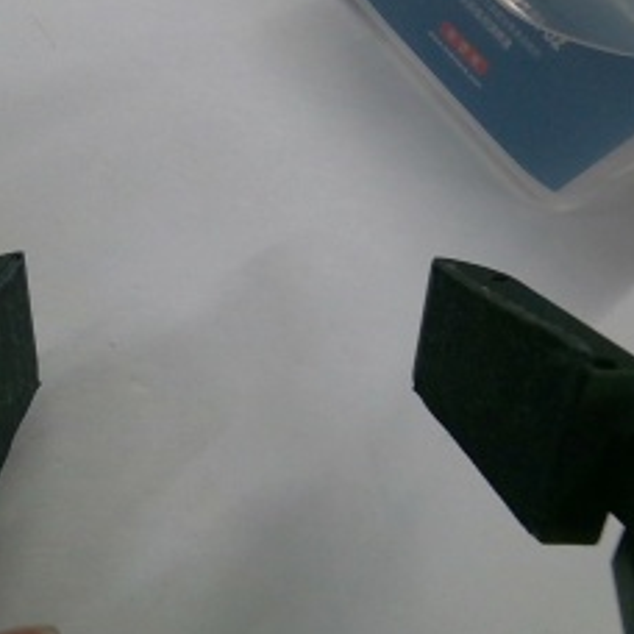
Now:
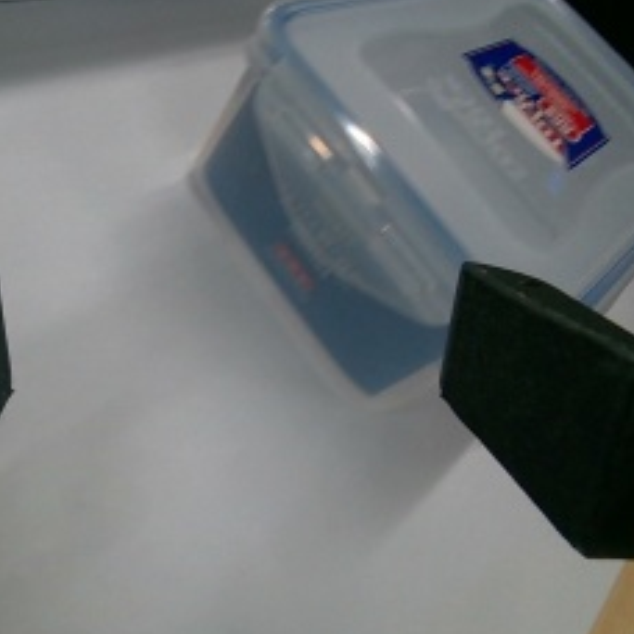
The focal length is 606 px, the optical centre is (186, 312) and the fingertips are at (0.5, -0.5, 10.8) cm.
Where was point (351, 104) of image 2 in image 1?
out of view
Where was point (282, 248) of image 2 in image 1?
[449, 28]
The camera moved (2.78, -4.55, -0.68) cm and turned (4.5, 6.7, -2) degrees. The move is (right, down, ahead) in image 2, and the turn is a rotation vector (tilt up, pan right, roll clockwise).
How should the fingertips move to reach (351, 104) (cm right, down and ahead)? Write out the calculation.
Same point in image 1: out of view, so can't triangulate
Depth ≈ 16.8 cm
Right of the camera = (x − centre x) × depth ÷ focal length = (351 − 186) × 16.8 ÷ 606 = 4.6 cm
Down from the camera = (y − centre y) × depth ÷ focal length = (104 − 312) × 16.8 ÷ 606 = -5.8 cm
Offset = (right, down, depth) − fingertips = (4.6, -5.8, 16.8) − (0.5, -0.5, 10.8) = (4.1, -5.3, 6.0) cm
Is that point where the fingertips would close? no
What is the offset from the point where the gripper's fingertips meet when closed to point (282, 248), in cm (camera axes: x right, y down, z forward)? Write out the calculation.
Same point in image 1: (449, 28)
Lens distortion: small
Without the rotation = (449, 28) rotated by (-4.5, -6.7, 2) degrees = (370, 102)
Parallax in y = 102 − 248 = -146 px
Pixels from centre = 102 − 312 = -210 px
Depth = (focal length × move down − pixels from centre × move ahead) ÷ parallax = (606 × (-4.55) − (-210) × (-0.68)) ÷ (-146) = (-2757.3 − 142.8) ÷ (-146) = -2900.1 ÷ (-146) = 19.9 cm
Right of the camera = (x − centre x) × depth ÷ focal length = (282 − 186) × 19.9 ÷ 606 = 3.2 cm
Down from the camera = (y − centre y) × depth ÷ focal length = (248 − 312) × 19.9 ÷ 606 = -2.1 cm
Offset = (right, down, depth) − fingertips = (3.2, -2.1, 19.9) − (0.5, -0.5, 10.8) = (2.7, -1.6, 9.1) cm
Is that point where the fingertips would close? no
